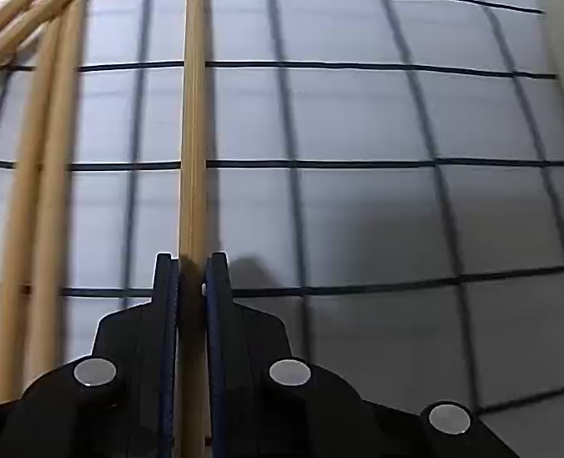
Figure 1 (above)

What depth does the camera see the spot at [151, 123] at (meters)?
about 0.154 m
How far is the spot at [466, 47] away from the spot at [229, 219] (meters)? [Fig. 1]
about 0.119 m
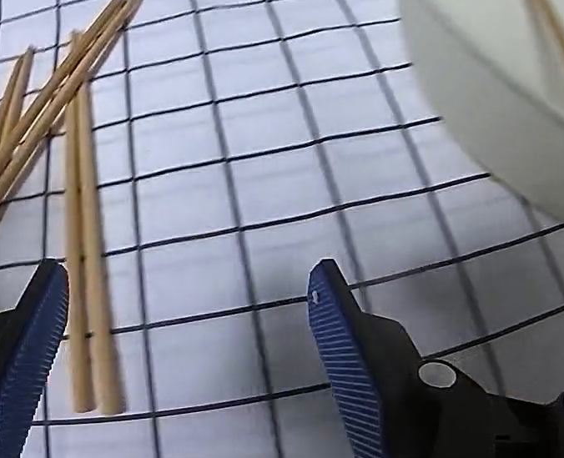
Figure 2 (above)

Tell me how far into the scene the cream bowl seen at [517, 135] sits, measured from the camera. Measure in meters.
about 0.198 m
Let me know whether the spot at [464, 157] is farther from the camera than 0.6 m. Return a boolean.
false
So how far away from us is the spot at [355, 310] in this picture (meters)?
about 0.103 m
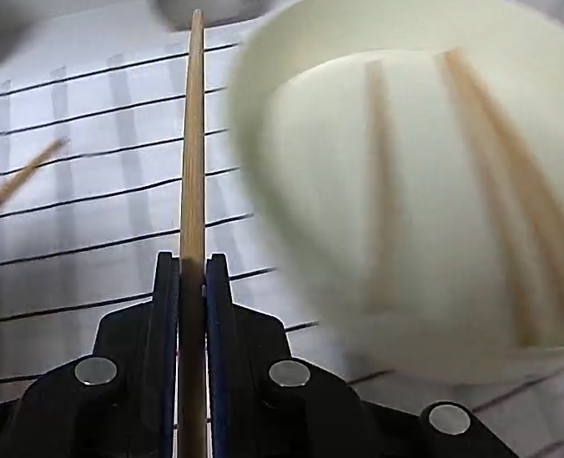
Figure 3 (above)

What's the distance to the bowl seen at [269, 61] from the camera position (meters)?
about 0.324 m
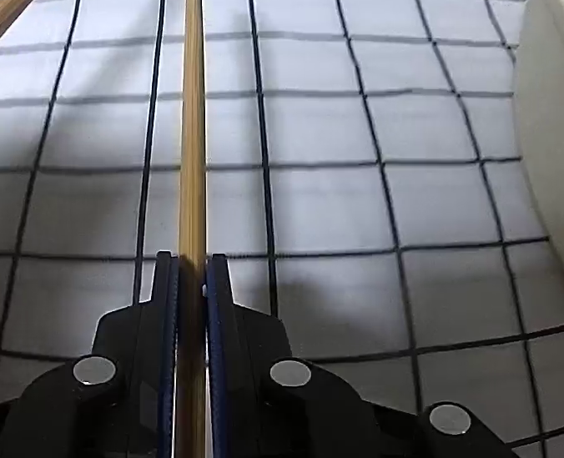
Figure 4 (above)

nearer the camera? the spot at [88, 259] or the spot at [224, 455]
the spot at [224, 455]
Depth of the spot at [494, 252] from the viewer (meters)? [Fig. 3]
about 0.281 m
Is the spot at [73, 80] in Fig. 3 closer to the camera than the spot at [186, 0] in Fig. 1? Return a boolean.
false
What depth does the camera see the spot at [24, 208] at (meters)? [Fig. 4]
about 0.184 m
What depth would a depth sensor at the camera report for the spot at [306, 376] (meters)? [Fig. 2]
about 0.206 m
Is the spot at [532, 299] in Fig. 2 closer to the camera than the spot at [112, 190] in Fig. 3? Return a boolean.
true
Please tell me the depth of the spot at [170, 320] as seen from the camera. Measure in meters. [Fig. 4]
about 0.097 m
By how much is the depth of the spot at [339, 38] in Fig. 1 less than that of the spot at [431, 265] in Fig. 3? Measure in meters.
0.098 m
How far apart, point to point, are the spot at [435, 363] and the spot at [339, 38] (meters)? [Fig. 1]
about 0.116 m
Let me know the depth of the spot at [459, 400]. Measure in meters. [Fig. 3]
about 0.250 m
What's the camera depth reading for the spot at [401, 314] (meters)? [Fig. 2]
about 0.218 m
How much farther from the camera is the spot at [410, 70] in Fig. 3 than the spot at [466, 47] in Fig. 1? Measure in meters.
0.187 m
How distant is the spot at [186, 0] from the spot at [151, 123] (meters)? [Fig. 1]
about 0.057 m
